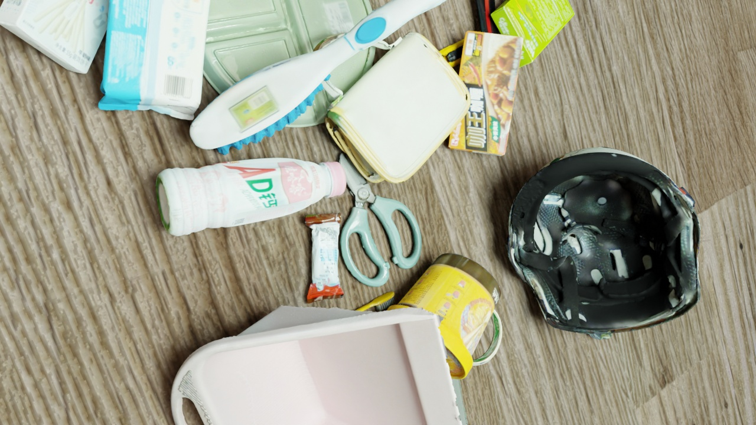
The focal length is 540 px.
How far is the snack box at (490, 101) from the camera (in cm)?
71.0
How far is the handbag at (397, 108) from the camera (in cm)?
63.8
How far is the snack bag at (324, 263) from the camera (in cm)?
63.3
